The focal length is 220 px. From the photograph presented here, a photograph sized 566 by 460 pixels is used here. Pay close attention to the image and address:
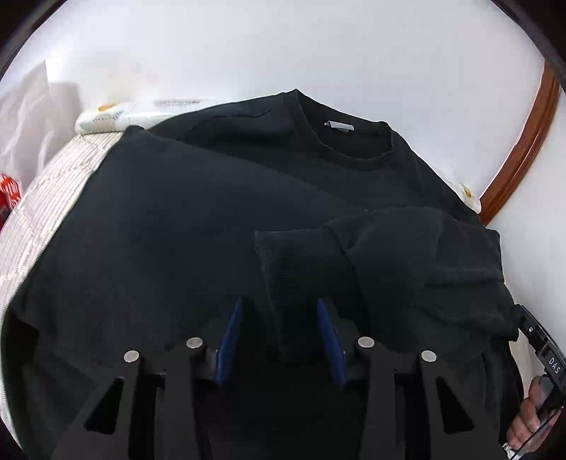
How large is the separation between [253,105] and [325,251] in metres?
0.196

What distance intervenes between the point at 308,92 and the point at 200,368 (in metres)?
0.337

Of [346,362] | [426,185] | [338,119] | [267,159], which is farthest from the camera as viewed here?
[426,185]

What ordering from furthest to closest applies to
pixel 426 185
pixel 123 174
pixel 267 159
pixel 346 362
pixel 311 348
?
pixel 426 185 → pixel 267 159 → pixel 123 174 → pixel 311 348 → pixel 346 362

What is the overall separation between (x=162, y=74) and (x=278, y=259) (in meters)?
0.315

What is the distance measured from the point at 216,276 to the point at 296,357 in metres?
0.064

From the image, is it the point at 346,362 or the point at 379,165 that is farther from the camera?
the point at 379,165

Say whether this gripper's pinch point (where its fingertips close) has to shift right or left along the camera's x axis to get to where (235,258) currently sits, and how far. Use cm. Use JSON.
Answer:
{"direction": "left", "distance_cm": 2.7}

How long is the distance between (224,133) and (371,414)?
24.9 cm

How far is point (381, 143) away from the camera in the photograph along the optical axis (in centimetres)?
28.0

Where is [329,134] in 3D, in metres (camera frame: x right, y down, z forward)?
(0.064, -0.142, 0.252)

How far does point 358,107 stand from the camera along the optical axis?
0.278 metres

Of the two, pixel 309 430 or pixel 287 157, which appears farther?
pixel 287 157

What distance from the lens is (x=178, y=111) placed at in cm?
22.0

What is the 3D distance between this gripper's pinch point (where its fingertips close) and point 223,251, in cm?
4.6

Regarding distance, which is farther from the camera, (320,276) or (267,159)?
(267,159)

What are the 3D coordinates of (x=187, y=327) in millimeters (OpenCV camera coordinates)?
(-49, 44, 102)

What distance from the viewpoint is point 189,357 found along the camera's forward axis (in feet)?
0.210

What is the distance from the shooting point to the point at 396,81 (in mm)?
237

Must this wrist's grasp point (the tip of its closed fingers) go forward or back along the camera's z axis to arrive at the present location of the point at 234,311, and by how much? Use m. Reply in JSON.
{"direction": "back", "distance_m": 0.030}

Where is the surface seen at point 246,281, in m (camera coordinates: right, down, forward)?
(-0.020, 0.022, 0.127)

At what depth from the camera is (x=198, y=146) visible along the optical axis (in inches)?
7.73

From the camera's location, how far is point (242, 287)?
0.124 metres

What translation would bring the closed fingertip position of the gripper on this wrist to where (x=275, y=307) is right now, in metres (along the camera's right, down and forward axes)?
(-0.002, 0.001, -0.013)

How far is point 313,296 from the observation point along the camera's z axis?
0.120 m

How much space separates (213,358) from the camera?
0.068m

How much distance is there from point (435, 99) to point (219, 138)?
0.379 meters
